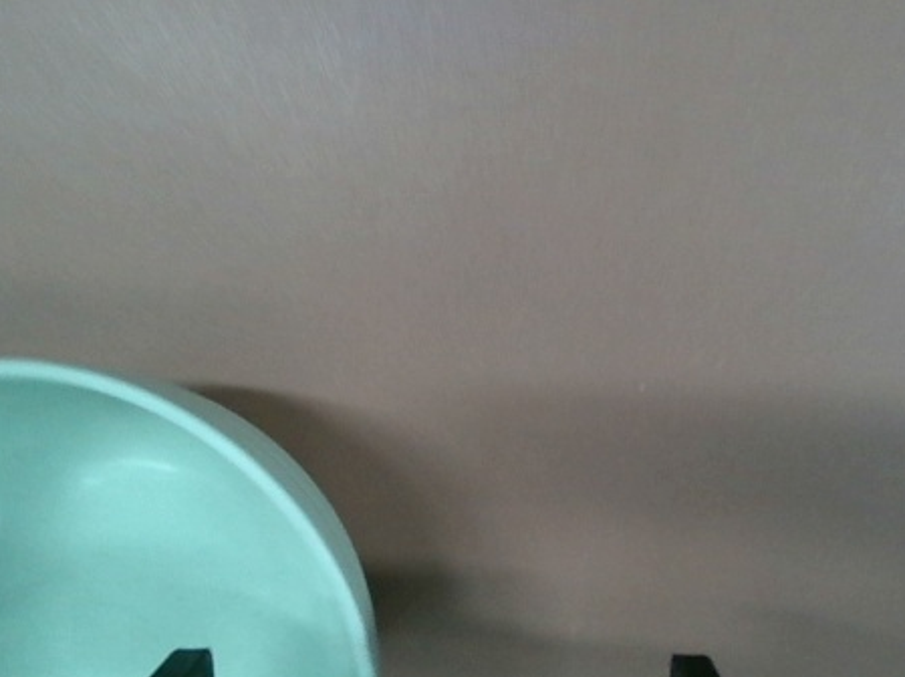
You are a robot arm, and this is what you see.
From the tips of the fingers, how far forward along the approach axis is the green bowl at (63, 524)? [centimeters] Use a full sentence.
Counting only the direction the gripper points, the green bowl at (63, 524) is ahead of the jaw tips by 4.0 cm.
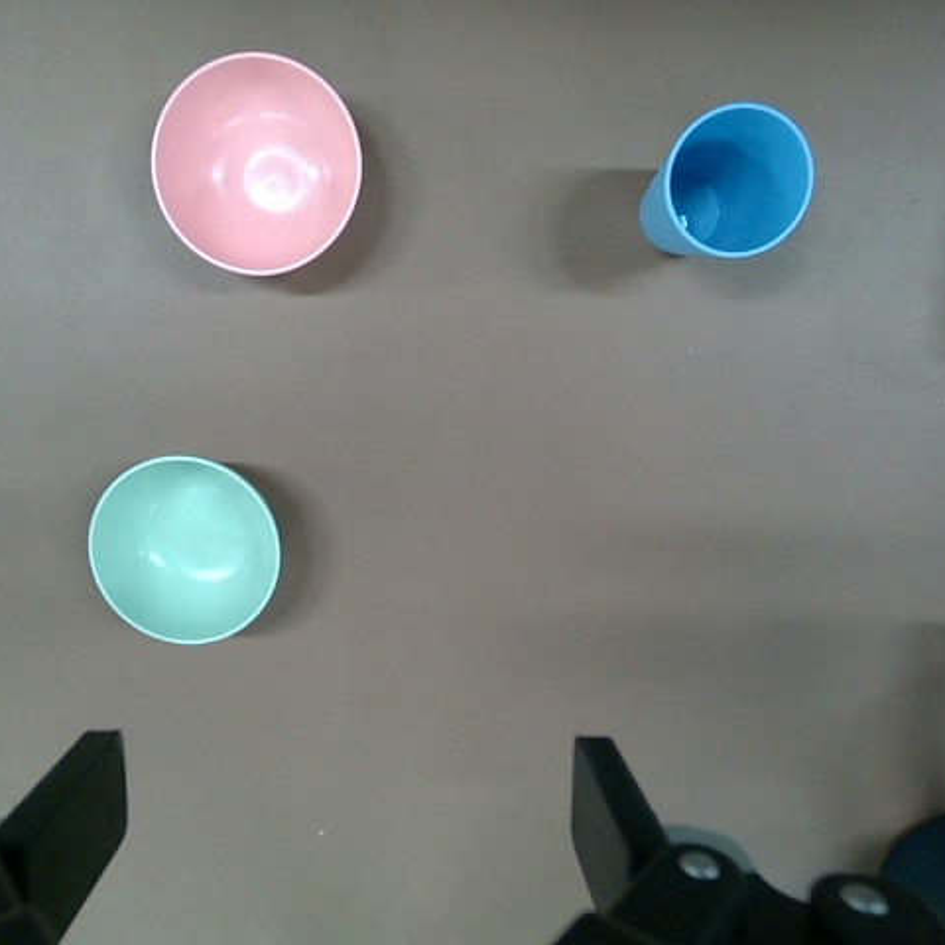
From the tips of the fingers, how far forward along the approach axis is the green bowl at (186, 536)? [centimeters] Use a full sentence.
Counting only the direction the gripper points, the green bowl at (186, 536) is ahead of the jaw tips by 41.8 cm.
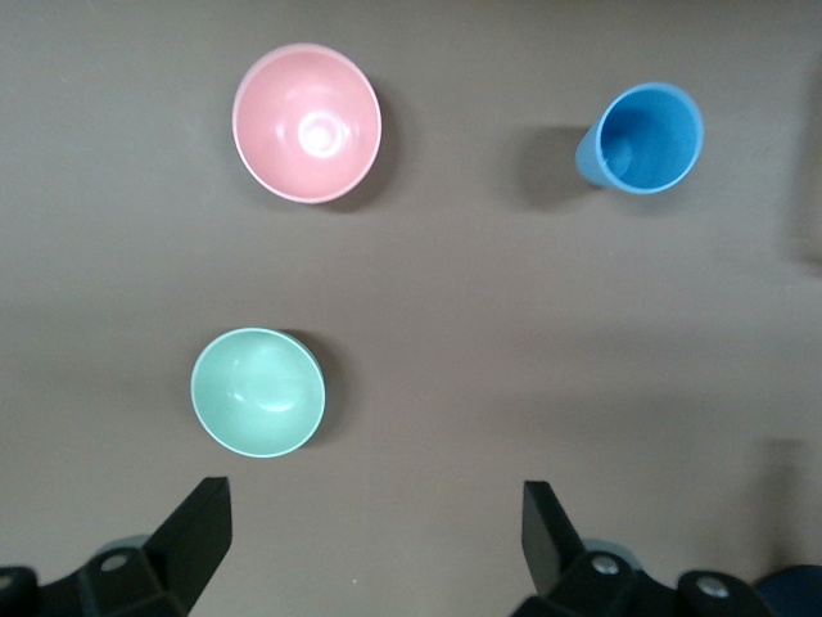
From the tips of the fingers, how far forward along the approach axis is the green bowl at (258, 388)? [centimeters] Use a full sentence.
Counting only the direction the gripper points, the green bowl at (258, 388) is ahead of the jaw tips by 38.1 cm.
